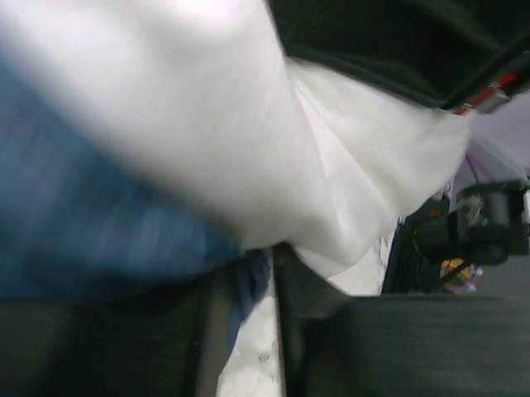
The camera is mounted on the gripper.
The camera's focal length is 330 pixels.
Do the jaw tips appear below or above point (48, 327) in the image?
above

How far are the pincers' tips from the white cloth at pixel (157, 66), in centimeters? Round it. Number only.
9

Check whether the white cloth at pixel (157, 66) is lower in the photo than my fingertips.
no

